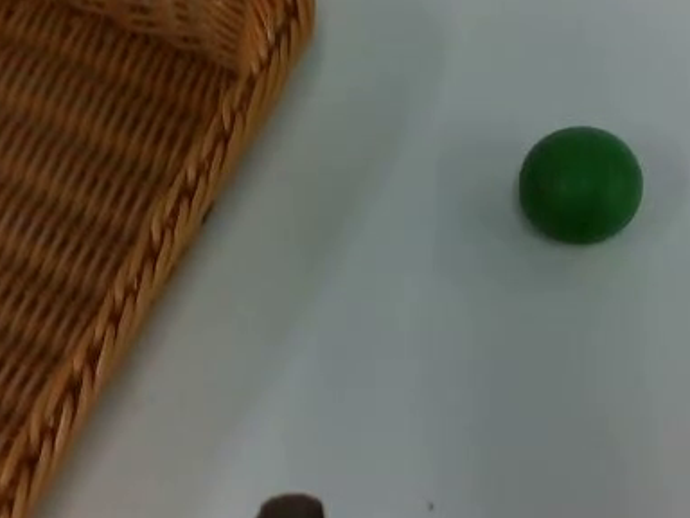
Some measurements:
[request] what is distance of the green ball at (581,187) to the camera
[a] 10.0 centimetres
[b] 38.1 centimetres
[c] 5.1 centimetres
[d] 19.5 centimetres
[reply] b
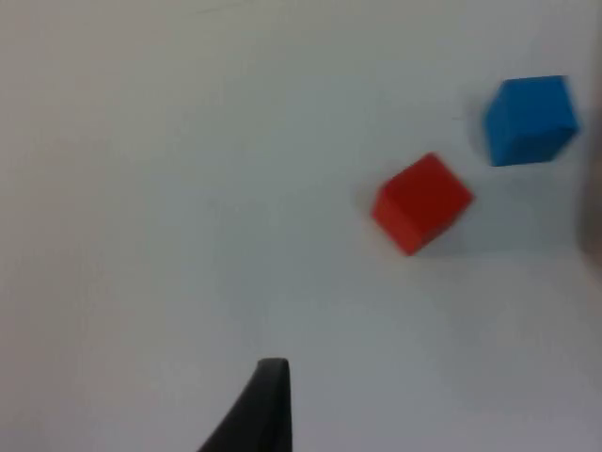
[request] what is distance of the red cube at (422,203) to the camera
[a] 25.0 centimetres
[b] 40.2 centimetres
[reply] b
